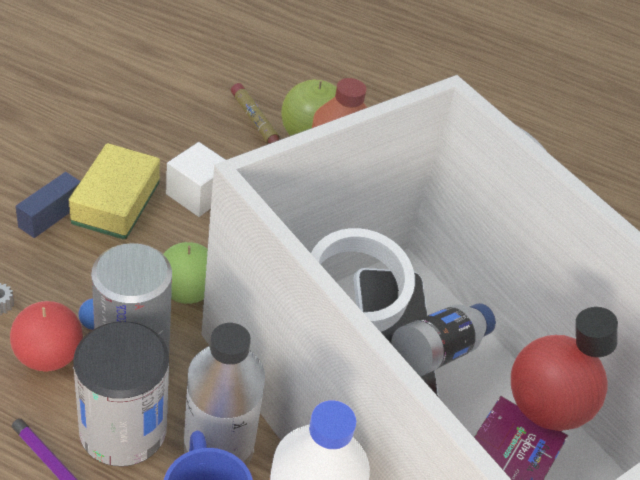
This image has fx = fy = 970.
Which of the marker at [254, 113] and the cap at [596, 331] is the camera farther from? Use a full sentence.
For the marker at [254, 113] versus the cap at [596, 331], the deeper object is the marker.
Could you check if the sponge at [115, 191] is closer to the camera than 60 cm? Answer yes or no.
no
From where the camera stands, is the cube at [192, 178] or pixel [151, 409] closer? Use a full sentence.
Of pixel [151, 409] and the cube at [192, 178], the one nearer the lens is pixel [151, 409].
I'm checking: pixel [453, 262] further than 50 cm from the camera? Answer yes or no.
yes
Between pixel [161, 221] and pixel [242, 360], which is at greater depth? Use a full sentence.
Seen from the camera, of pixel [161, 221] and pixel [242, 360] the further one is pixel [161, 221].
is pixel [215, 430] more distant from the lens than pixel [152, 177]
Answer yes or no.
no
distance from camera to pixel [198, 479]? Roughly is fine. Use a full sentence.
The camera sees pixel [198, 479] at a depth of 75 cm.
